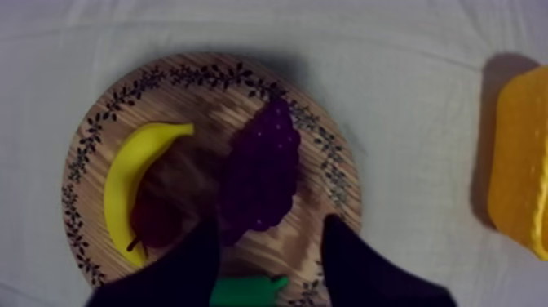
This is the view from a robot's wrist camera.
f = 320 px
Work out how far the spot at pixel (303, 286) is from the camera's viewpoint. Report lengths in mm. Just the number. 293
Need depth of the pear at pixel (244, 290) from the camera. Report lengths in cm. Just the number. 26.7
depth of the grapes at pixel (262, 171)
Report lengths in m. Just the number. 0.247
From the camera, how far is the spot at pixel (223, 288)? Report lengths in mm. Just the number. 267
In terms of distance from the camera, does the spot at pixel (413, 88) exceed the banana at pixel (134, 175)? Yes.
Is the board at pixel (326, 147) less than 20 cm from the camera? No.
